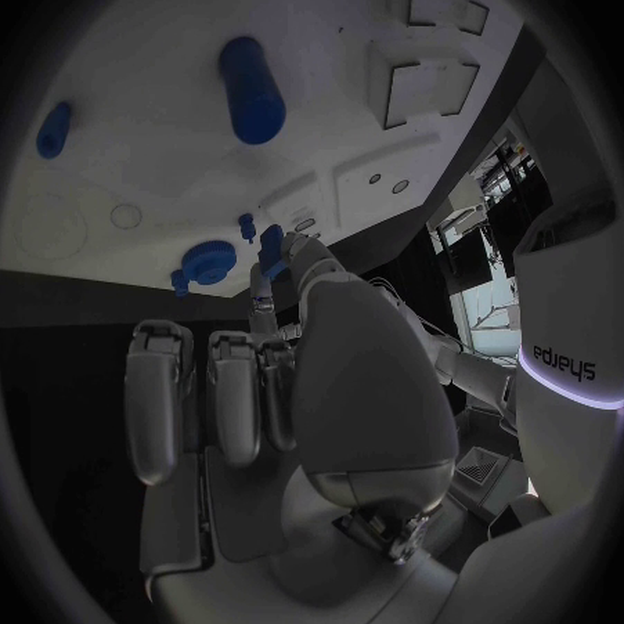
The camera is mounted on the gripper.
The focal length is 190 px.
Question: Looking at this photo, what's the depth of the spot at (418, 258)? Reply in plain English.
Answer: About 143.5 cm.

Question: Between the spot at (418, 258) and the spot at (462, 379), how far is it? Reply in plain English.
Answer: My estimate is 123.7 cm.

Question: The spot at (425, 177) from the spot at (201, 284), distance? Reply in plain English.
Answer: About 29.1 cm.

